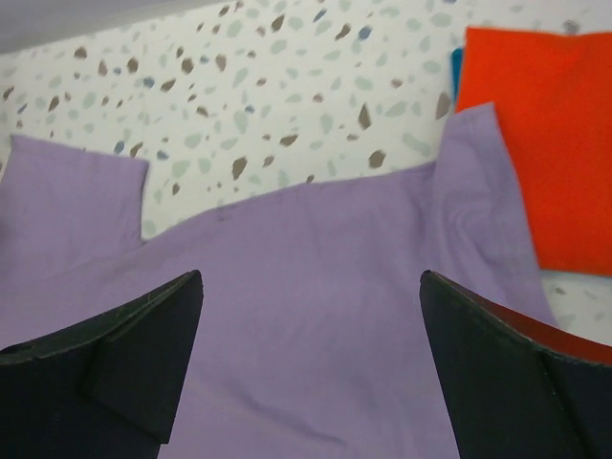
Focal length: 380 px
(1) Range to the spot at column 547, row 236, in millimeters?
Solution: 257 mm
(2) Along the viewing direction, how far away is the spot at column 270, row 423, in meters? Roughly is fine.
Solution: 0.35 m
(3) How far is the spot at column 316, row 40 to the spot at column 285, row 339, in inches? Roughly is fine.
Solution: 12 in
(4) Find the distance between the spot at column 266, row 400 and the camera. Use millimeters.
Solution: 352 mm
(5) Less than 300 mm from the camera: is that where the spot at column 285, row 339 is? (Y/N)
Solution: N
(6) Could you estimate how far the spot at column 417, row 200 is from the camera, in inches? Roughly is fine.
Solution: 14 in
